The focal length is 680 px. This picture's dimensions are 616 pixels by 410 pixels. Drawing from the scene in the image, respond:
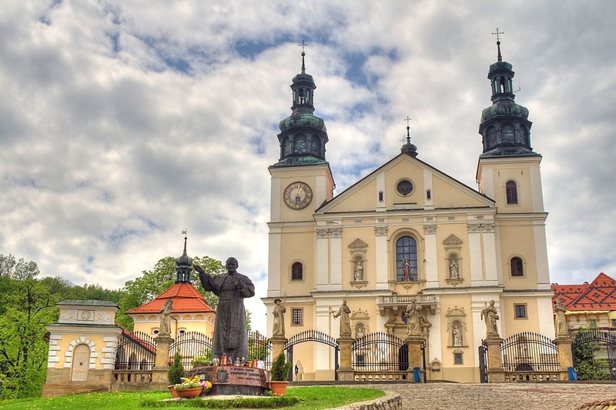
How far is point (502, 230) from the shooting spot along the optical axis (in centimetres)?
4116

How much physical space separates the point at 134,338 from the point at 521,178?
26.6 m

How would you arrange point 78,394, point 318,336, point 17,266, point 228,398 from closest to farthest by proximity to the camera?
point 228,398
point 78,394
point 318,336
point 17,266

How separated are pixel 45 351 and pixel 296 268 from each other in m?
15.2

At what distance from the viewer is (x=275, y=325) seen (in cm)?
2769

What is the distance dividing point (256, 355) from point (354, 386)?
8721 mm

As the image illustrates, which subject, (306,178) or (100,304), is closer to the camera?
(100,304)

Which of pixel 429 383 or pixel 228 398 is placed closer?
pixel 228 398

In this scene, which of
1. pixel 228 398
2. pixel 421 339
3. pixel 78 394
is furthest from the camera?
pixel 421 339

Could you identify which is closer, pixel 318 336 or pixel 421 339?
pixel 421 339

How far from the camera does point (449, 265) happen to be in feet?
131

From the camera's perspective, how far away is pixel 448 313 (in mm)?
38656

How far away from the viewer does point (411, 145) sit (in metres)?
53.9

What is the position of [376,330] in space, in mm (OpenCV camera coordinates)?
(3976, 7241, 39031)

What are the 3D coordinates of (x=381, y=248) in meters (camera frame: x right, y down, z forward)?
(4.41, 2.59, 40.56)

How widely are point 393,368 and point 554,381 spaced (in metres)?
7.59

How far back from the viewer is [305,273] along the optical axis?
137 ft

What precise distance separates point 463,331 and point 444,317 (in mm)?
1266

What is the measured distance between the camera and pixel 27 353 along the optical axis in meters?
38.5

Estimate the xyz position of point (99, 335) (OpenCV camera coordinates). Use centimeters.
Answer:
(-733, 458, 2380)

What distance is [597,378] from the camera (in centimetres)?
3459

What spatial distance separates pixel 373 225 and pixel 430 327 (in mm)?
6968

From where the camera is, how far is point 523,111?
43.8 meters
